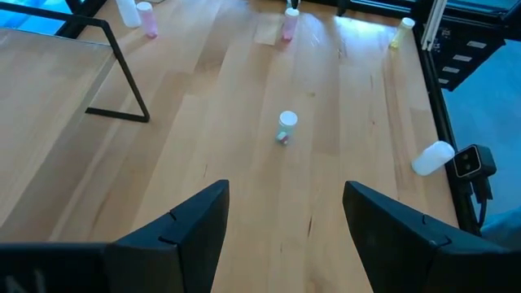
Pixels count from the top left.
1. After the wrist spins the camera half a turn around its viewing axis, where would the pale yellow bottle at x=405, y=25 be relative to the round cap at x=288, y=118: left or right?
Left
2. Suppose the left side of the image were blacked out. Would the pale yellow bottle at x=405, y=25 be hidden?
No
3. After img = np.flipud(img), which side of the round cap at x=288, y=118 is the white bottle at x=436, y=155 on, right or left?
Right
